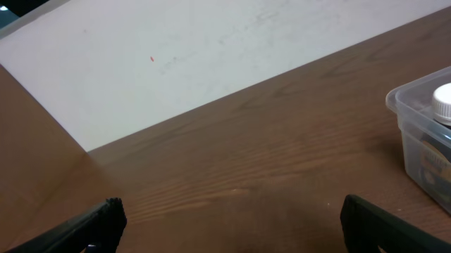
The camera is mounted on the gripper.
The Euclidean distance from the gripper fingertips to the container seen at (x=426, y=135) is nineteen centimetres.
